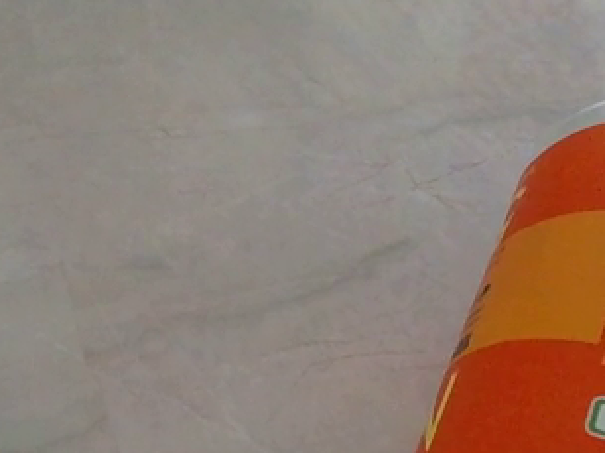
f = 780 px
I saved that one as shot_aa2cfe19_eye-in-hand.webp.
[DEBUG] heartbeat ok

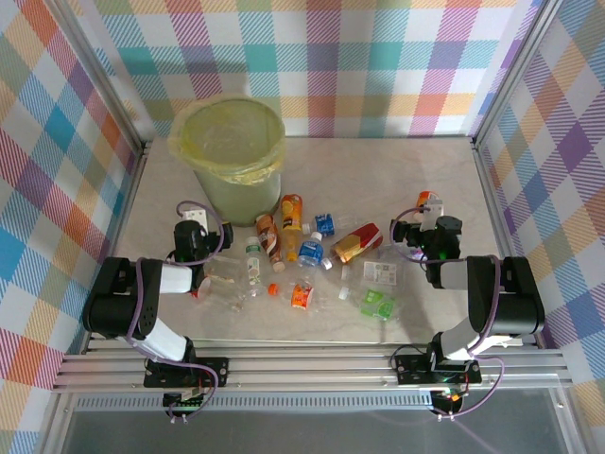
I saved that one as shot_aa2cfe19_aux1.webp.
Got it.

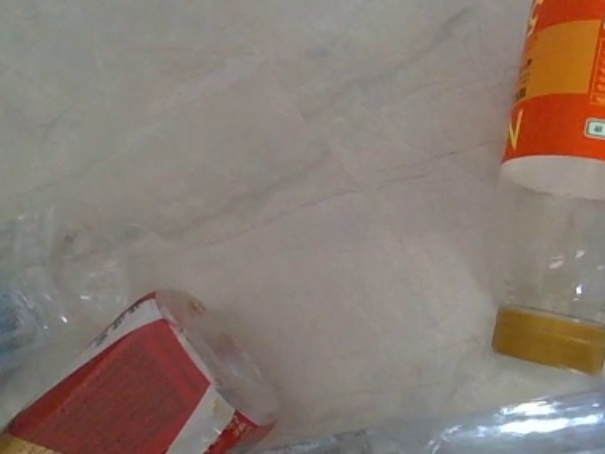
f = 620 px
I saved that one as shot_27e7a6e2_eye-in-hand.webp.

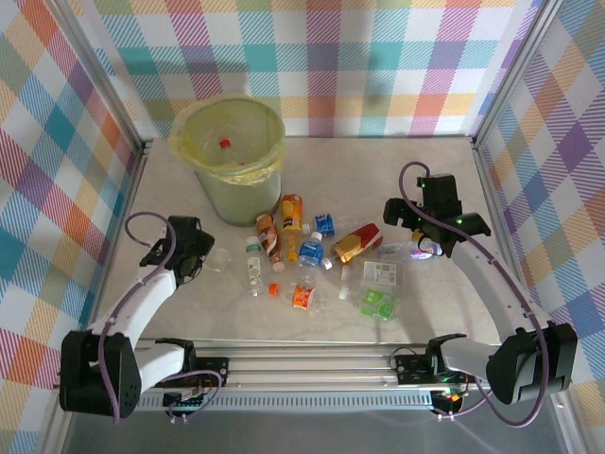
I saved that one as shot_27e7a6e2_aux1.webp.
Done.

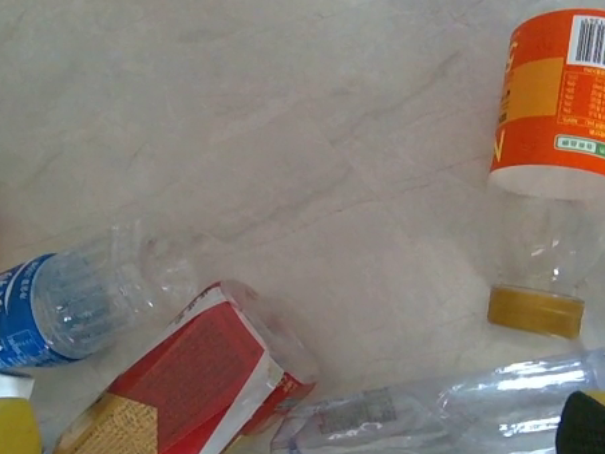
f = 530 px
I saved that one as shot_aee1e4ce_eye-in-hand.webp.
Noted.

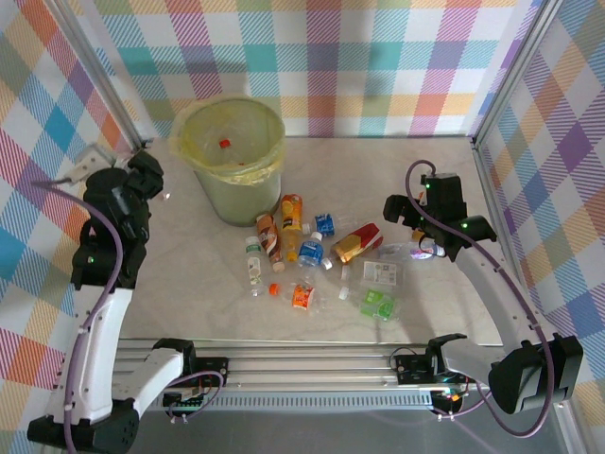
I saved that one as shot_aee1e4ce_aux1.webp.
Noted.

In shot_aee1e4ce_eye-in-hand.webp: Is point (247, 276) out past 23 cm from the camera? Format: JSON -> {"answer": true}
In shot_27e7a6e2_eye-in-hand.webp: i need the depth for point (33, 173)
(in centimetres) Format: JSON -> {"answer_cm": 32.7}
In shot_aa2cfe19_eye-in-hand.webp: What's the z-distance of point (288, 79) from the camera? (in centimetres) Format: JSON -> {"answer_cm": 28.2}
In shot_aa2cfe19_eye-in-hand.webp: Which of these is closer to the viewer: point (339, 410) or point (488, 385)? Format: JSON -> {"answer": "point (488, 385)"}
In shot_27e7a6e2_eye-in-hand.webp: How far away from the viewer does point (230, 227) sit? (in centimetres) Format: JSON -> {"answer_cm": 29.7}
